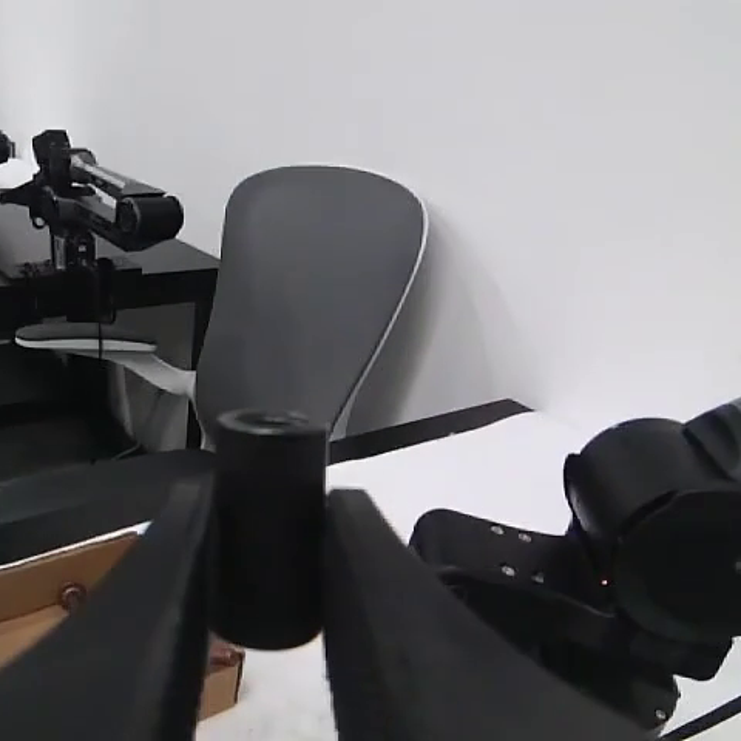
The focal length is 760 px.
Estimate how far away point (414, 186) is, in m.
1.104
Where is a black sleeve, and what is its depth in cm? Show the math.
Location: (269, 463)
Edge pixels: (267, 649), (269, 411)
Size in pixels = √((269 - 267)² + (649 - 411)²) = 238 px
Real size ≈ 3.4 cm
Depth = focal length × real size / size in pixels = 760 × 3.4 / 238 = 10.9 cm
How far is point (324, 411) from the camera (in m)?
1.112
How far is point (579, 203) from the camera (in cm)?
90.0
